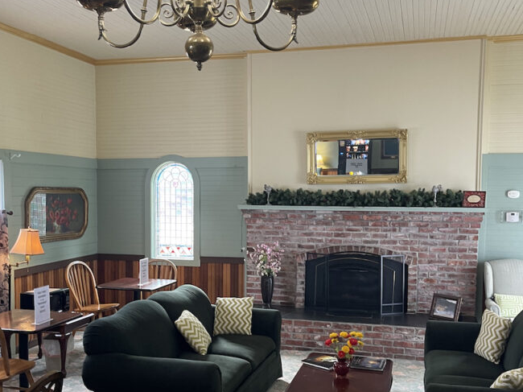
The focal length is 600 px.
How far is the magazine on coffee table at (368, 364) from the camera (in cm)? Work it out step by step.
Edge pixels: (350, 361), (386, 365)
True span ≈ 30.6 cm
Apparent span = sqrt((386 - 350)^2 + (365 - 361)^2) = 36 px
Distance = focal length * true span / apparent span = 600 * 30.6 / 36 = 510.0 cm
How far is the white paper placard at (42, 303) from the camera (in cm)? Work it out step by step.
Edge pixels: (41, 286), (42, 324)
True span ≈ 33.5 cm
Apparent span = sqrt((42 - 41)^2 + (324 - 286)^2) = 38 px
Distance = focal length * true span / apparent span = 600 * 33.5 / 38 = 528.9 cm
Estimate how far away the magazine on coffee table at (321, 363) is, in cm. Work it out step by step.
Edge pixels: (303, 359), (333, 368)
True span ≈ 26.9 cm
Apparent span = sqrt((333 - 303)^2 + (368 - 359)^2) = 31 px
Distance = focal length * true span / apparent span = 600 * 26.9 / 31 = 520.6 cm
